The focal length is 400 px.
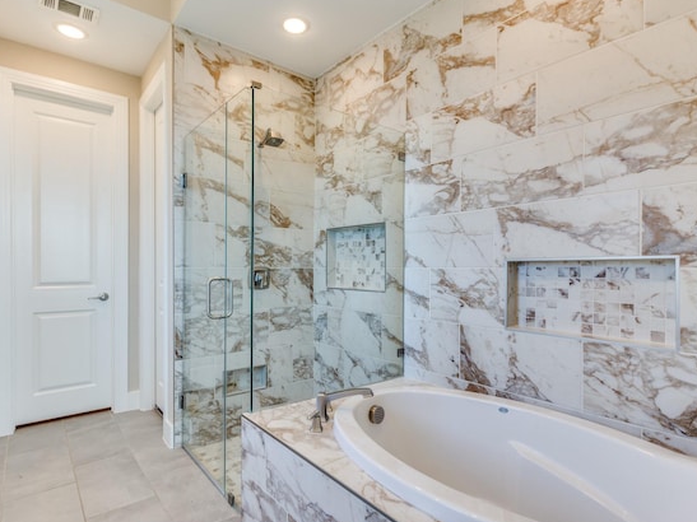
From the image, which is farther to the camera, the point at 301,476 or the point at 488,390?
the point at 488,390

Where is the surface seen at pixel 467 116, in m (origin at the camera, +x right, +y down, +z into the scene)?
(0.57, -0.70, 1.94)

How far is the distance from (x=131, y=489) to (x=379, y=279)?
1.67 meters

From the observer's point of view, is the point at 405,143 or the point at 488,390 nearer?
the point at 488,390

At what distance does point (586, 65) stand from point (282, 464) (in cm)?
185

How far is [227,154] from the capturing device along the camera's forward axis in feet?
7.23

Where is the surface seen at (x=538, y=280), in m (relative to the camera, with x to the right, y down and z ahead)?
(0.82, 0.09, 1.72)

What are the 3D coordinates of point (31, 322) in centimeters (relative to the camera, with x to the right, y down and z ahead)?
(-214, 42, 274)

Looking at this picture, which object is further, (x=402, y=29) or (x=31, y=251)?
(x=31, y=251)

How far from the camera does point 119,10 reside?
90.0 inches

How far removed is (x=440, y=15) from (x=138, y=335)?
2.95 meters

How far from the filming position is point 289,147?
2.55 metres

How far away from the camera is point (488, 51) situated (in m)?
1.85

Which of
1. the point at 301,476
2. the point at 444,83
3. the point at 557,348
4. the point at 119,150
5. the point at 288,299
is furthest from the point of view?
the point at 119,150

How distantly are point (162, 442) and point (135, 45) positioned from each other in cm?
254

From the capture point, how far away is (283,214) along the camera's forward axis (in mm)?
2474

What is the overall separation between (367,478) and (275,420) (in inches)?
21.0

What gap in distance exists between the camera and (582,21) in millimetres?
1542

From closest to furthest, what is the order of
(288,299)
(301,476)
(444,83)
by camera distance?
(301,476) → (444,83) → (288,299)

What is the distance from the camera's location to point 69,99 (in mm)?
2857

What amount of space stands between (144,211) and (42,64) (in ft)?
3.71

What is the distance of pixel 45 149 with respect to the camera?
2.79m

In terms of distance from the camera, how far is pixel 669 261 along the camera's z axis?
136cm
